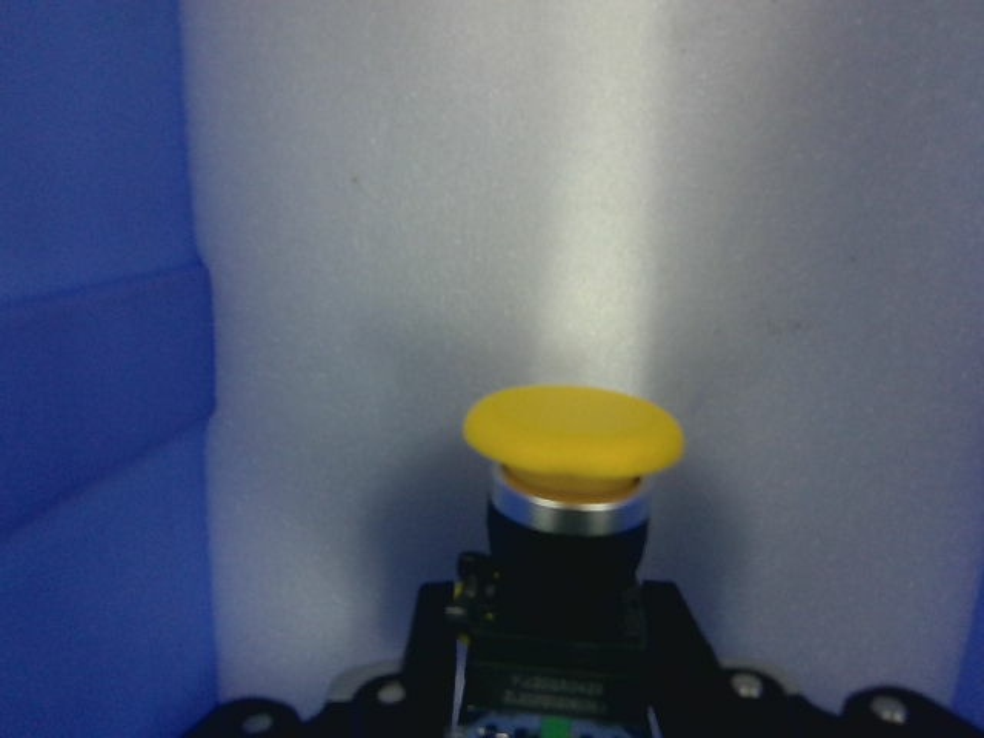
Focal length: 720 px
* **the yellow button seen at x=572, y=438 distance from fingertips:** 5 centimeters
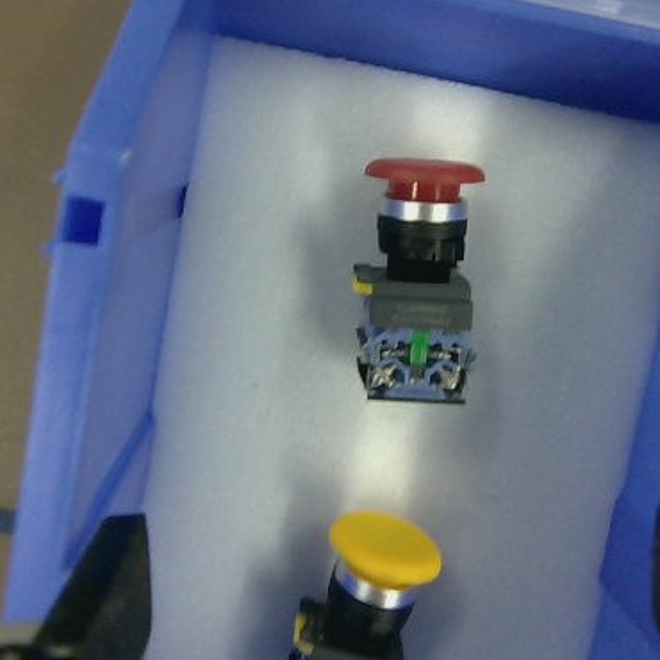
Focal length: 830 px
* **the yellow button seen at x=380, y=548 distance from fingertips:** 13 centimeters
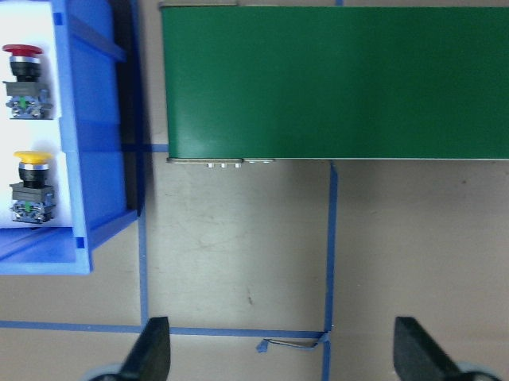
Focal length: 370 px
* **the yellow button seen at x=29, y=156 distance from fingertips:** 37 centimeters
